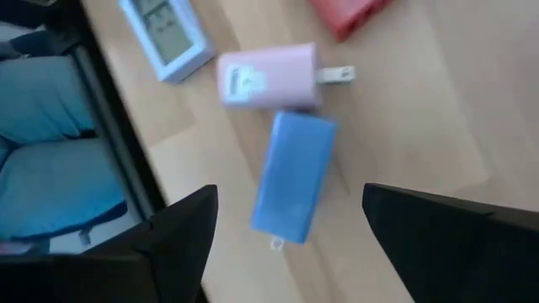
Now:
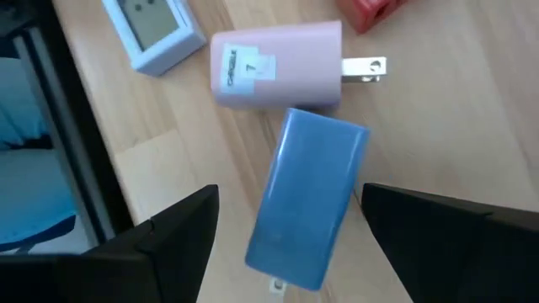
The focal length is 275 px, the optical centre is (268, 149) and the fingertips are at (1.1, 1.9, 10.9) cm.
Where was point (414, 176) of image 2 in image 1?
[386, 158]
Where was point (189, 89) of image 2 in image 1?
[203, 92]
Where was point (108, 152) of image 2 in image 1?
[142, 146]
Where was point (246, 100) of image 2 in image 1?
[245, 105]
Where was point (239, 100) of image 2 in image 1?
[240, 105]
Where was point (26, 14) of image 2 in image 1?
[73, 35]
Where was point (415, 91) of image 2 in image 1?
[385, 87]
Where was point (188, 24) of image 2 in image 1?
[199, 42]
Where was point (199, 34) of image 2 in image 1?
[209, 49]
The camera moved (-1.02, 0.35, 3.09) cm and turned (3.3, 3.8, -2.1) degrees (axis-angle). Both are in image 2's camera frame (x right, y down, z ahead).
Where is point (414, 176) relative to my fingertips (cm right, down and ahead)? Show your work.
In image 1: (386, 158)
Lens distortion: small
Without the rotation = (386, 158) rotated by (-3.3, -3.8, 2.1) degrees = (365, 177)
Shift in x = 365 − 414 = -49 px
Pixels from centre = 365 − 268 = 97 px
Depth = (focal length × move right − pixels from centre × move ahead) ÷ shift = (275 × (-1.02) − 97 × 3.09) ÷ (-49) = (-280.5 − 299.73) ÷ (-49) = -580.23 ÷ (-49) = 11.8 cm
Right of the camera = (x − centre x) × depth ÷ focal length = (414 − 268) × 11.8 ÷ 275 = 6.3 cm
Down from the camera = (y − centre y) × depth ÷ focal length = (176 − 149) × 11.8 ÷ 275 = 1.2 cm
Offset = (right, down, depth) − fingertips = (6.3, 1.2, 11.8) − (1.1, 1.9, 10.9) = (5.2, -0.7, 0.9) cm
Would the fingertips close on that exact spot? no
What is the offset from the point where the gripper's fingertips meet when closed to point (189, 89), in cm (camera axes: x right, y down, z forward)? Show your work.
In image 1: (203, 92)
Lens distortion: small
Without the rotation = (203, 92) rotated by (-3.3, -3.8, 2.1) degrees = (186, 105)
Shift in y = 105 − 89 = 16 px
Pixels from centre = 105 − 149 = -44 px
Depth = (focal length × move down − pixels from centre × move ahead) ÷ shift = (275 × 0.35 − (-44) × 3.09) ÷ 16 = (96.25 − (-135.96)) ÷ 16 = 232.21 ÷ 16 = 14.5 cm
Right of the camera = (x − centre x) × depth ÷ focal length = (189 − 268) × 14.5 ÷ 275 = -4.2 cm
Down from the camera = (y − centre y) × depth ÷ focal length = (89 − 149) × 14.5 ÷ 275 = -3.2 cm
Offset = (right, down, depth) − fingertips = (-4.2, -3.2, 14.5) − (1.1, 1.9, 10.9) = (-5.3, -5.1, 3.6) cm
Would the fingertips close on that exact spot? no
